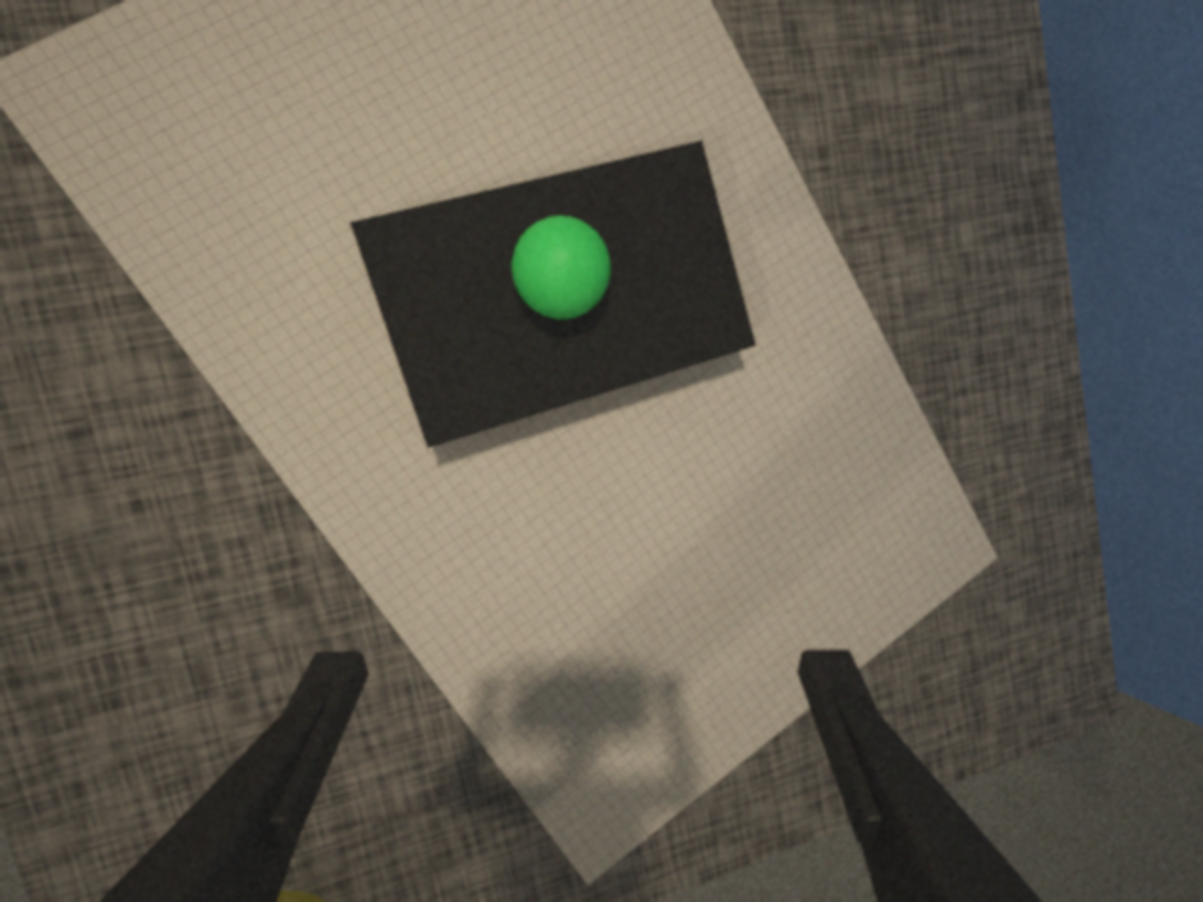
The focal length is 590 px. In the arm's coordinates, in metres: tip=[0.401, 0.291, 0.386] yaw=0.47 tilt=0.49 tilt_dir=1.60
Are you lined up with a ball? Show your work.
Ball: pixel (561, 267)
Where the gripper would land: (502, 482)
Error right in the image ≈ 0.028 m
Error up in the image ≈ 0.128 m
Image right, in the arm's axes = (cos(yaw), sin(yaw)) = (cos(0.47), sin(0.47)) = (0.892, 0.453)
Image up, in the arm's axes = (-sin(yaw), cos(yaw)) = (-0.453, 0.892)
Move = error right × image right + error up × image up = 0.028 × (0.892, 0.453) + 0.128 × (-0.453, 0.892) = (-0.033, 0.127) m
Goal = tip + move = (0.401, 0.291) + (-0.033, 0.127) = (0.368, 0.418) m
Distance to move = √((-0.033)² + 0.127²) = 0.131 m
Lined up (within 0.02 m)? 0.131 ≥ 0.02, so no
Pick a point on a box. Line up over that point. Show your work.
Box: pixel (529, 356)
Where the gripper would land: (502, 482)
Error right in the image ≈ 0.016 m
Error up in the image ≈ 0.086 m
Image right, in the arm's axes = (cos(yaw), sin(yaw)) = (cos(0.47), sin(0.47)) = (0.892, 0.453)
Image up, in the arm's axes = (-sin(yaw), cos(yaw)) = (-0.453, 0.892)
Move = error right × image right + error up × image up = 0.016 × (0.892, 0.453) + 0.086 × (-0.453, 0.892) = (-0.025, 0.084) m
Goal = tip + move = (0.401, 0.291) + (-0.025, 0.084) = (0.376, 0.375) m
Distance to move = √((-0.025)² + 0.084²) = 0.088 m
Lined up before the move (within 0.02 m)? 0.088 ≥ 0.02, so no
